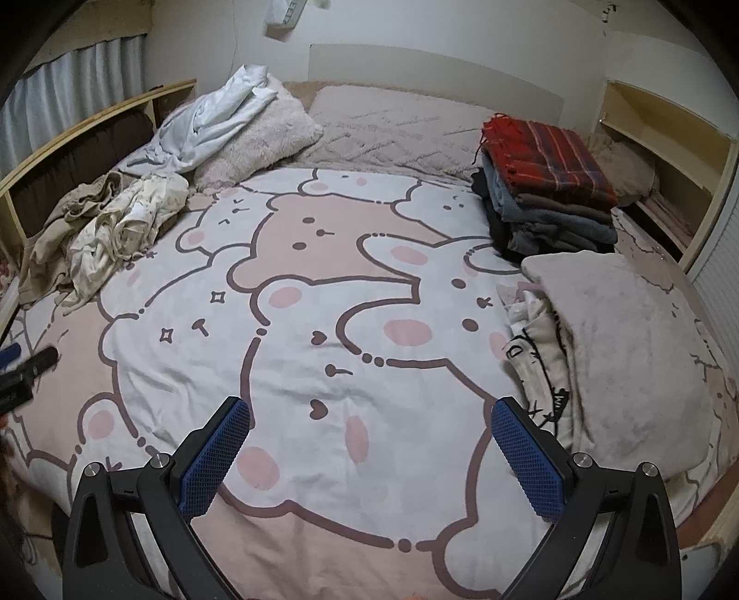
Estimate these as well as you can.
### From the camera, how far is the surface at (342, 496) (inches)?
8.6 inches

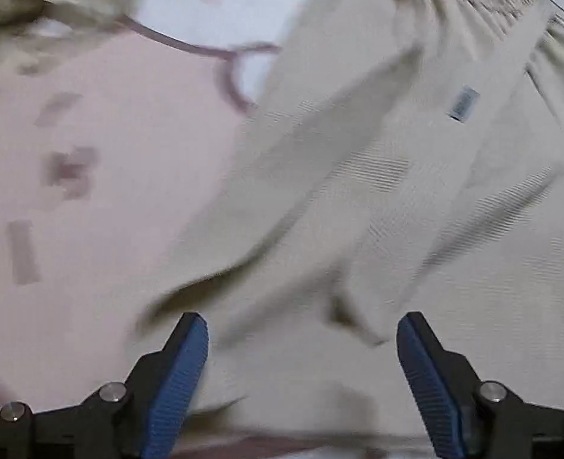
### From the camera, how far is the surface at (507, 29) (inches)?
10.4 inches

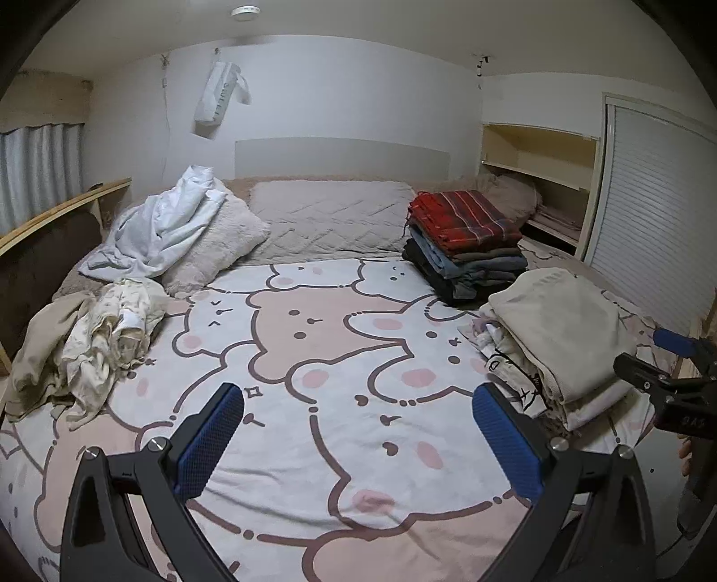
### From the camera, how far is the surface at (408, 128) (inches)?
47.3 inches

